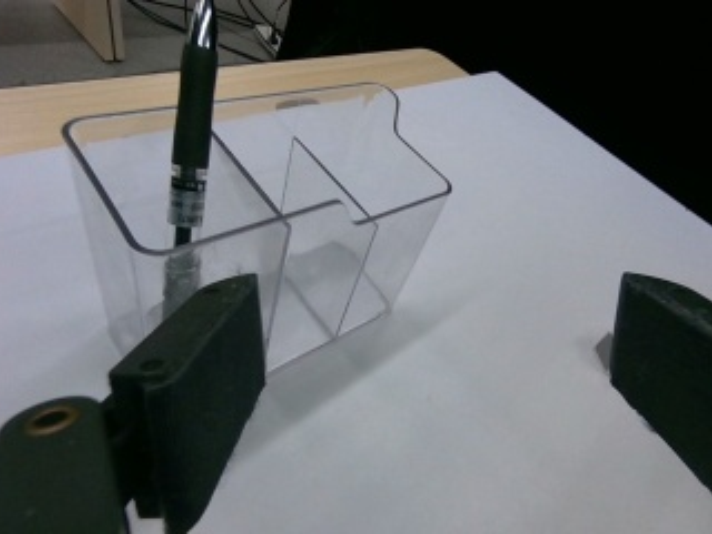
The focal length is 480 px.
What depth would a depth sensor at the camera report for the black pen seen at x=194, y=123? Tell me briefly.
Answer: Approximately 16.3 cm.
depth from camera for the point at x=14, y=203
Tell me briefly.
Answer: Roughly 25.7 cm from the viewpoint.
is the point at x=681, y=270 behind the point at x=314, y=256 depth-wise
Answer: Yes
